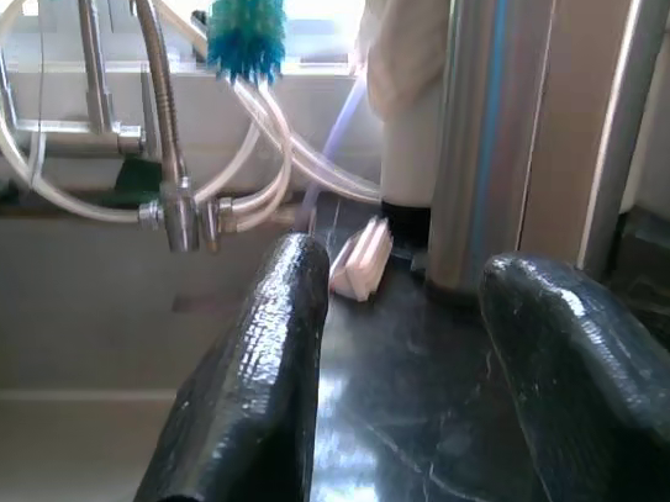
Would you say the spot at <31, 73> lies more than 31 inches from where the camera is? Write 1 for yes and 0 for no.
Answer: 0
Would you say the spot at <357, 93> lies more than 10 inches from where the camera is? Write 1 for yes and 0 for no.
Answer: 1
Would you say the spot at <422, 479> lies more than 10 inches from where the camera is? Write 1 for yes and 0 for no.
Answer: 0
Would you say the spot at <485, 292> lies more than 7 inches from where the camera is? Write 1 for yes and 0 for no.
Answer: 0
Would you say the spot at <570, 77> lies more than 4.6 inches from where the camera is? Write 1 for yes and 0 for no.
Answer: 1
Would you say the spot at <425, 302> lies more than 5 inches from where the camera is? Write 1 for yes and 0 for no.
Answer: 1
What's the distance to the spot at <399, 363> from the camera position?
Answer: about 9.8 inches
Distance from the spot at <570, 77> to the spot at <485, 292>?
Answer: about 8.1 inches
